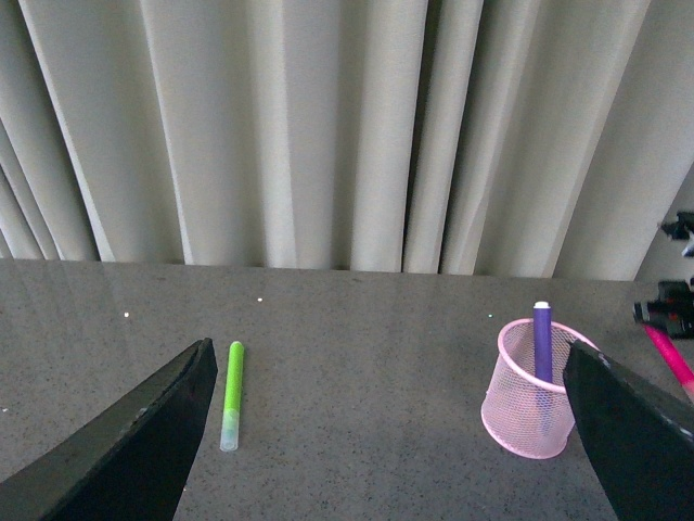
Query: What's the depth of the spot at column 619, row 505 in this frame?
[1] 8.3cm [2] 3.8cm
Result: [1]
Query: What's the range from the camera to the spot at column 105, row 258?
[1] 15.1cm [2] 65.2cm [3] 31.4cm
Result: [2]
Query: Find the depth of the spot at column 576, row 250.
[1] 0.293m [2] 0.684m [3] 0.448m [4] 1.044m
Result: [2]
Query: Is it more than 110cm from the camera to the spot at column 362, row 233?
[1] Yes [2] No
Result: [2]
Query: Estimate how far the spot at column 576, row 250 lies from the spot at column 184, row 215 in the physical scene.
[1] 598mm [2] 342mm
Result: [1]
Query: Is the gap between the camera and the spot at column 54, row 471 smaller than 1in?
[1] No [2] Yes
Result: [1]
